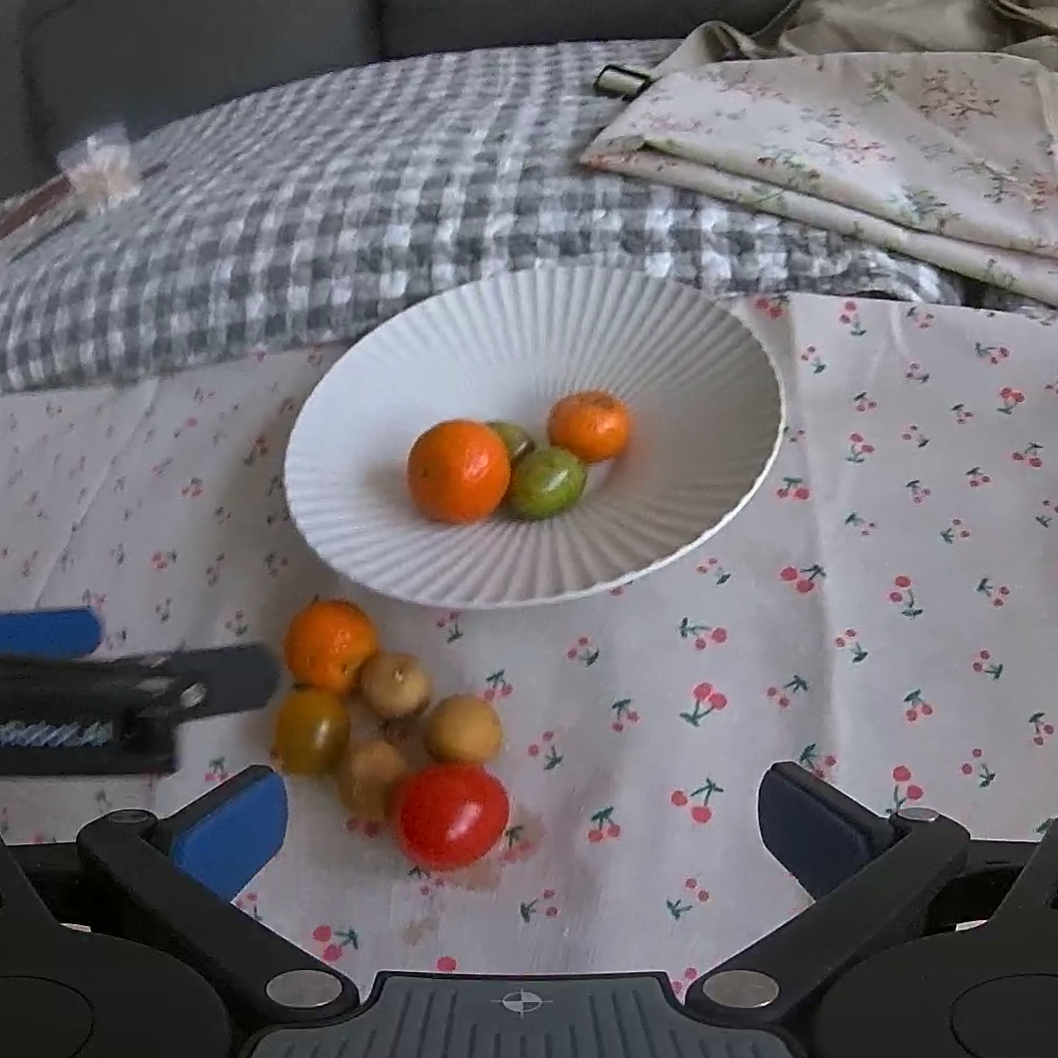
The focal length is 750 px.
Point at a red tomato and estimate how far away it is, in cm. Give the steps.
Location: (453, 809)
Endpoints: (392, 817), (508, 817)
Size in the image = 508 − 392 = 116 px
Actual size ≈ 3.7 cm
Distance = focal length × actual size / size in the image = 750 × 3.7 / 116 = 23.9 cm
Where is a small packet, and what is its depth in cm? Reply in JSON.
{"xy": [99, 166], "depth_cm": 53.1}
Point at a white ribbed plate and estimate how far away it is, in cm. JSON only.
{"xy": [503, 345], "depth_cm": 36.2}
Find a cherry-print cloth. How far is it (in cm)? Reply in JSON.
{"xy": [980, 598], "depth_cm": 25.1}
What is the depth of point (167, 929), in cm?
6.4
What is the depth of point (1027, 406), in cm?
28.8
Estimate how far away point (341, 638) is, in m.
0.27
